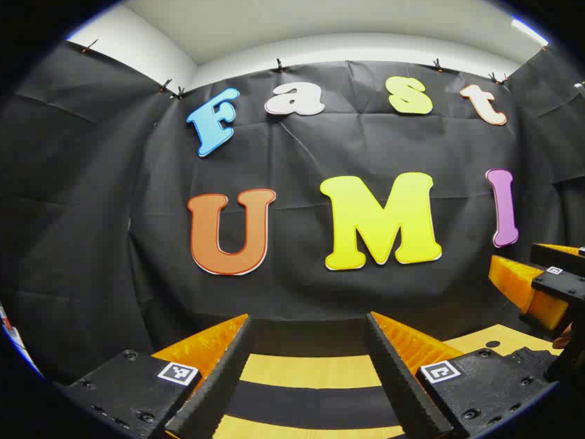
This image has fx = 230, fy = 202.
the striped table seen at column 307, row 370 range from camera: 49.6 cm.
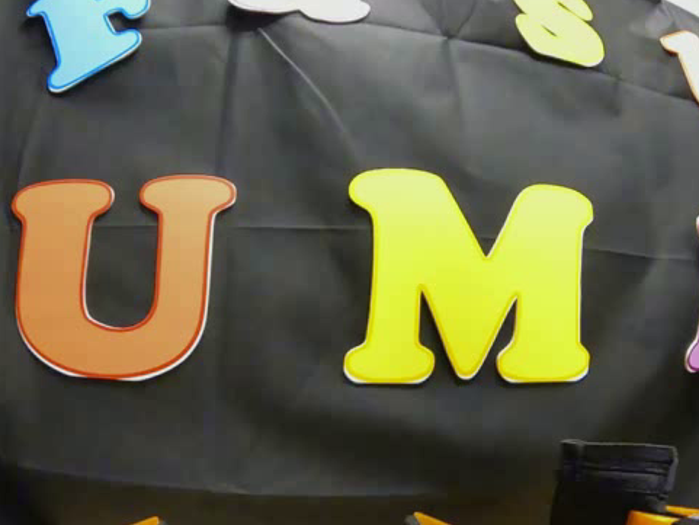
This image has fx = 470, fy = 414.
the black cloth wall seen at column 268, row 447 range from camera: 49.5 cm.
